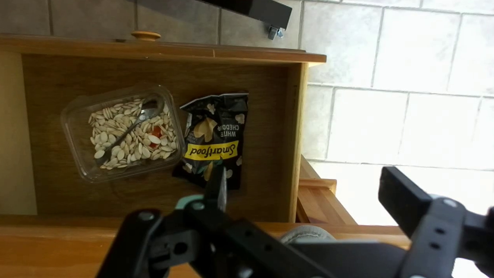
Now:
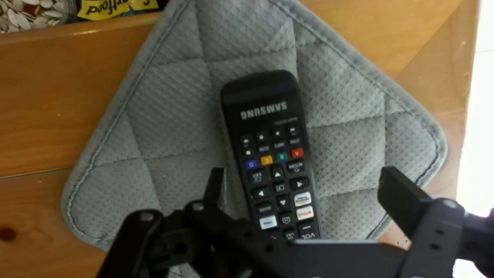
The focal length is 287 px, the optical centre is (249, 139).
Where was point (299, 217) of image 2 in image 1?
out of view
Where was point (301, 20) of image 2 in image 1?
hidden
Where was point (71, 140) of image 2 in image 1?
out of view
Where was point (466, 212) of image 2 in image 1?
on the gripper
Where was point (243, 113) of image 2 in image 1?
out of view
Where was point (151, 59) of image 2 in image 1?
hidden
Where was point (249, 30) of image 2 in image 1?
hidden
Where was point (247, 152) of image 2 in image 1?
out of view
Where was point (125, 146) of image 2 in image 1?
out of view
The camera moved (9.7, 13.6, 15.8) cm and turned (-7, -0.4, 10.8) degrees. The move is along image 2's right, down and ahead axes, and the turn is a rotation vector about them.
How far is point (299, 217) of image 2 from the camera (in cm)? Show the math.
Same point in image 1: out of view, so can't triangulate
Depth by eye ≈ 18.8 cm
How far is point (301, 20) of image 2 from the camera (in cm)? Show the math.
Same point in image 1: hidden, so can't triangulate
Depth by eye ≈ 16.4 cm
